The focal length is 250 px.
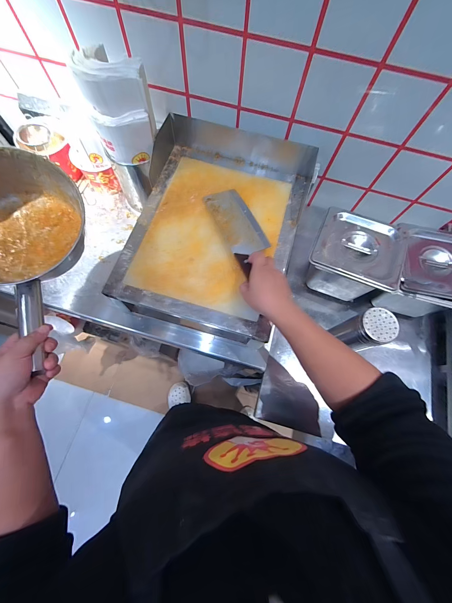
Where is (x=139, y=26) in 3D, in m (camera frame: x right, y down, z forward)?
(-0.162, -0.515, 0.462)

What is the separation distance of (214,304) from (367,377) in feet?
0.906

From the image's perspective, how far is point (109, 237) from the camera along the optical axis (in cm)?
65.8

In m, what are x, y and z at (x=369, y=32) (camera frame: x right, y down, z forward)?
(0.316, -0.591, 0.542)

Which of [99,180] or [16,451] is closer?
[16,451]

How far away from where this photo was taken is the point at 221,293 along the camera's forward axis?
0.487 metres

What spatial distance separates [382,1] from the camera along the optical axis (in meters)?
0.496

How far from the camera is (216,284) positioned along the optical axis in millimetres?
491

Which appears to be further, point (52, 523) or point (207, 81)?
point (207, 81)

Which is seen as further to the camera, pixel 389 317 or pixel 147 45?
pixel 147 45

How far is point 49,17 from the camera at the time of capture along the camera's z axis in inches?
20.14

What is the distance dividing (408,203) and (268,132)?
39.7 centimetres

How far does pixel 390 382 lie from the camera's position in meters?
0.322

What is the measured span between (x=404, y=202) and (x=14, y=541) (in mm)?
928

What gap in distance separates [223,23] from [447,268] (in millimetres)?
624

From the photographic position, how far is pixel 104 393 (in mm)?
1241

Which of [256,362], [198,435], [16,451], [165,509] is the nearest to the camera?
[165,509]

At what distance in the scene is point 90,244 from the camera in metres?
0.645

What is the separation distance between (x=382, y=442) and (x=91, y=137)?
2.520 ft

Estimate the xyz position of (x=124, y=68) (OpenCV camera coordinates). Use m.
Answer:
(-0.171, -0.392, 0.416)

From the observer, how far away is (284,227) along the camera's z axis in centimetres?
54.6

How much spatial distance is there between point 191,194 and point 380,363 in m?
0.593

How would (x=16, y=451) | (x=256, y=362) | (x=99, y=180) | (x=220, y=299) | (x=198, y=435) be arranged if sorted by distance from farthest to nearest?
(x=99, y=180) → (x=256, y=362) → (x=220, y=299) → (x=198, y=435) → (x=16, y=451)
